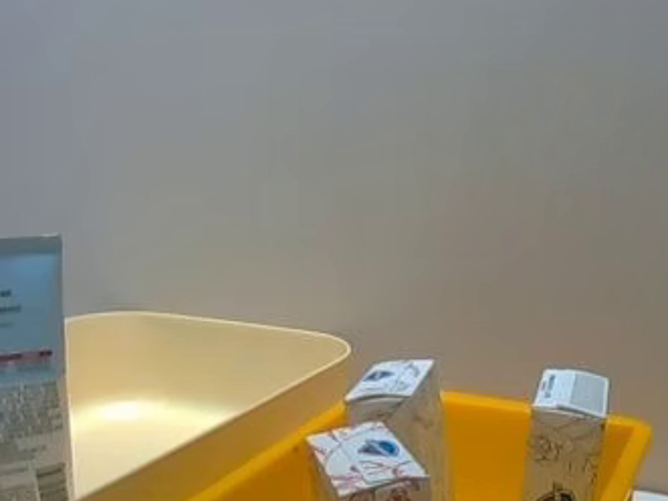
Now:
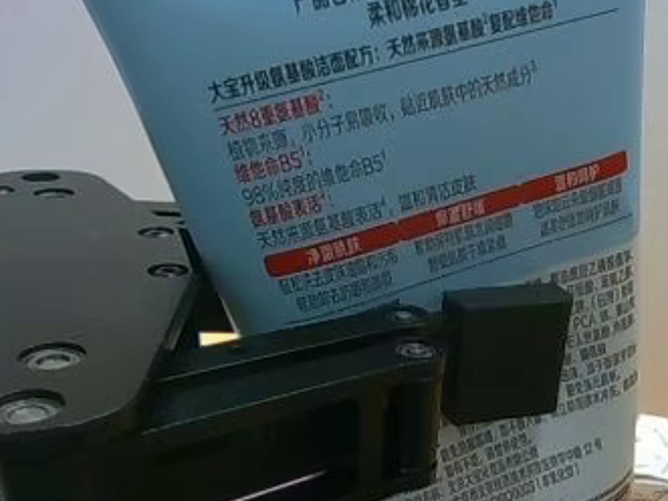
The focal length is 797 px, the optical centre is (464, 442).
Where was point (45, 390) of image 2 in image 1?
on the gripper
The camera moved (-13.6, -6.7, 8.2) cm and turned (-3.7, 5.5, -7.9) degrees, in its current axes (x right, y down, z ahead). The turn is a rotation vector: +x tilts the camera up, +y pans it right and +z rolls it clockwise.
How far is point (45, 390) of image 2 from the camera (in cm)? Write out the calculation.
Match in image 1: it moves with the camera, so can't triangulate
Estimated depth: about 6.8 cm
